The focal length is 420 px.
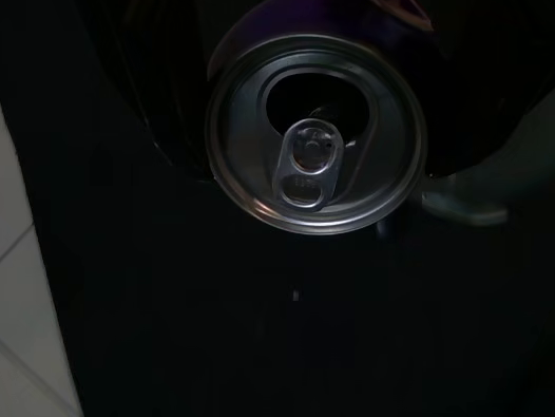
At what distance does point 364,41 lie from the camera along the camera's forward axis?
7.6cm

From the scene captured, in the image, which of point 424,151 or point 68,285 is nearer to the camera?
point 424,151

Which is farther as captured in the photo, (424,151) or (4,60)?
(4,60)

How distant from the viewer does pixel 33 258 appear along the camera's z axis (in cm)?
62.2

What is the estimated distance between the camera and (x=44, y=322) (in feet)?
2.011

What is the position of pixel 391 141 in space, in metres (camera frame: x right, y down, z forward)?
(0.024, -0.014, 0.087)

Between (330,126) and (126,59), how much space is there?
37mm

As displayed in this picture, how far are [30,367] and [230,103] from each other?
0.680 metres

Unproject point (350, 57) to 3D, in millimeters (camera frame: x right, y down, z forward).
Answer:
(13, -28, 77)

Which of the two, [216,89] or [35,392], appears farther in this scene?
[35,392]

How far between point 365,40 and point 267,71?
0.019 metres

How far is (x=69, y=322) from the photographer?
0.612 meters

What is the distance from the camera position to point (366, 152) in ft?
0.291

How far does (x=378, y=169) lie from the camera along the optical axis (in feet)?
0.297

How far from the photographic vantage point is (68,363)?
1.991 feet

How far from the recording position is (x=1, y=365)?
610 mm

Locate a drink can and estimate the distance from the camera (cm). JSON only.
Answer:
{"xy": [317, 138], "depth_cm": 8.1}

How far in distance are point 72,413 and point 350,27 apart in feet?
2.281
